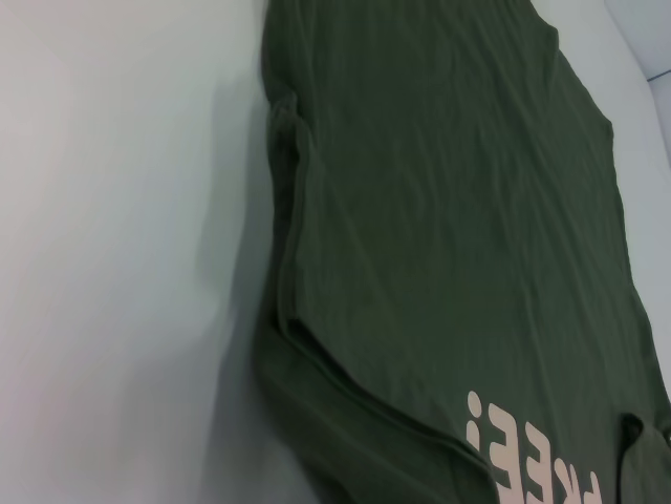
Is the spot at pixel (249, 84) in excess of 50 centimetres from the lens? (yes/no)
no
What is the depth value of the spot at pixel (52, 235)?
17.8 centimetres
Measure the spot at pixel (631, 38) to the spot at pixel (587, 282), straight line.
74.2 centimetres
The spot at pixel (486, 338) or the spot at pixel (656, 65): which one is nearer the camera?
the spot at pixel (486, 338)
